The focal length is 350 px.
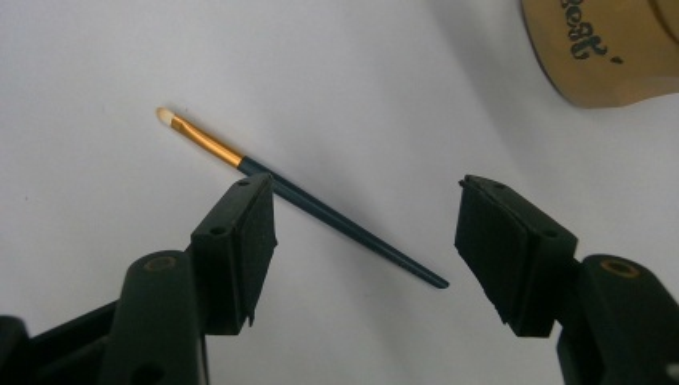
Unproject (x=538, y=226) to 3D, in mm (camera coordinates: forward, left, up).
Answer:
(73, -42, -7)

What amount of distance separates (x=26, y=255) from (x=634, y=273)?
0.215m

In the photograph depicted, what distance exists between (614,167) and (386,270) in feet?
0.393

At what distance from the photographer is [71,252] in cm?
15.6

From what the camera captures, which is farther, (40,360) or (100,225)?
(100,225)

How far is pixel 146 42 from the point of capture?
15.2 centimetres

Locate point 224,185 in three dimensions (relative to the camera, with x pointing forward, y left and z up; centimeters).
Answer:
(15.8, 5.1, 0.3)

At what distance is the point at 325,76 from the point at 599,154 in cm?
13.5

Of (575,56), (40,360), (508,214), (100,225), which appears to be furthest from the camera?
(100,225)

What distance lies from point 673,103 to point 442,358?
164mm

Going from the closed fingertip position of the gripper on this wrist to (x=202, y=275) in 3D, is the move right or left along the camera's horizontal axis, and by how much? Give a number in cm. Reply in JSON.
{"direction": "left", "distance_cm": 3.7}

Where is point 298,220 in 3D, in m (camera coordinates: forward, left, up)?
(0.160, 0.018, -0.013)

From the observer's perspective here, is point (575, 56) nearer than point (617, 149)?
Yes

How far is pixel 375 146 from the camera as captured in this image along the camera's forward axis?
0.160 meters

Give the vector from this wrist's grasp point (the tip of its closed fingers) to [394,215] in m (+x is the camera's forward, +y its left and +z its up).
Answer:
(0.050, -0.017, -0.004)

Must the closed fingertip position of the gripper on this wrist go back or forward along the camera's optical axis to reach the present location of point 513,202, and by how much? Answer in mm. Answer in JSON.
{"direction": "back", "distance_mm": 29}

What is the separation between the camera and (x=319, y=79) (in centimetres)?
15.7

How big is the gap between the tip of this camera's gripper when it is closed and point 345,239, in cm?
5.2

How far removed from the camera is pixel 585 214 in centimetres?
16.6

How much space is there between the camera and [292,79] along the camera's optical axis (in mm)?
156

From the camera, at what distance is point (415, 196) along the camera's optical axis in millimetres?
162

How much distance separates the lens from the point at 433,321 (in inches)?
6.54

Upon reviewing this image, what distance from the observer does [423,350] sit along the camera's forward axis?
0.167 m

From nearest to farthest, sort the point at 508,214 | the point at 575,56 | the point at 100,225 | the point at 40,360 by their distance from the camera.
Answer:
the point at 40,360 → the point at 508,214 → the point at 575,56 → the point at 100,225

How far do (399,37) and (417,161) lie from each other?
0.056 m
